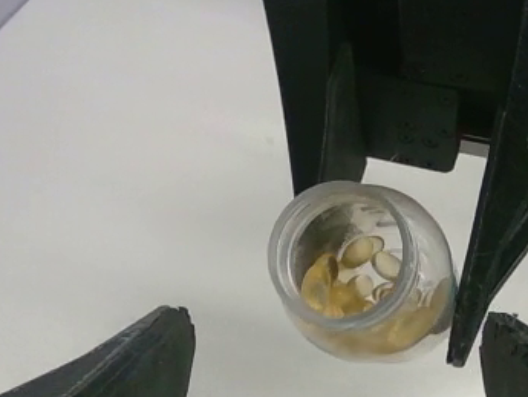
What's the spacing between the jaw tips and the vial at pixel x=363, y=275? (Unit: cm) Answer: 1.9 centimeters
